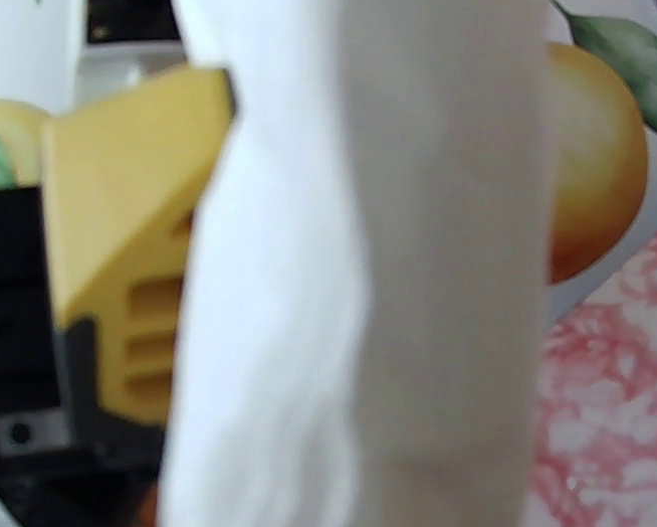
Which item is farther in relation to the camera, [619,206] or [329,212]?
[619,206]

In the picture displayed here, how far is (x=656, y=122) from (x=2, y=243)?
2.490 feet

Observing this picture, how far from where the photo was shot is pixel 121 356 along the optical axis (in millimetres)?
102

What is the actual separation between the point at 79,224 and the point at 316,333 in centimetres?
4.7

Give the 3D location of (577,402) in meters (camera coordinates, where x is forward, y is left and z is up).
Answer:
(0.558, -0.220, -0.121)

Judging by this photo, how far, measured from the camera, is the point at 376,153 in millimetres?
58

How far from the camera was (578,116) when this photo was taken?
0.703m

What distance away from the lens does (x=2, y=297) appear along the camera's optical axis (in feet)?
0.462

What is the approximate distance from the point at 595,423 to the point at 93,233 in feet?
1.715

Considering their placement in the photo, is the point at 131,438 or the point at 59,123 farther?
the point at 131,438

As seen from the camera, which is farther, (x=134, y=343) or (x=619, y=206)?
(x=619, y=206)

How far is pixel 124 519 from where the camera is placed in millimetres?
243

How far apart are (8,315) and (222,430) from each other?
100 millimetres

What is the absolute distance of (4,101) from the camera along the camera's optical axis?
59.5 centimetres

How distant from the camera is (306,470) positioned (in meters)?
0.062

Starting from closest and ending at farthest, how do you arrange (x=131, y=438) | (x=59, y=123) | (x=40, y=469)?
(x=59, y=123) < (x=131, y=438) < (x=40, y=469)

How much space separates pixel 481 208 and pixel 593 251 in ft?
2.443

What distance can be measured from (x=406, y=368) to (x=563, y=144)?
710 millimetres

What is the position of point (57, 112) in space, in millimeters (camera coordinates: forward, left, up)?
(607, 266, 151)

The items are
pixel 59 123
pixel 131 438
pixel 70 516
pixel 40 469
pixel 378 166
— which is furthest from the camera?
pixel 70 516

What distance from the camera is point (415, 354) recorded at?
0.062 m

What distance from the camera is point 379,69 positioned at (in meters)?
0.057

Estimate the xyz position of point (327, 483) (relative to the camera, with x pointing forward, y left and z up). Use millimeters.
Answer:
(62, 0, -21)
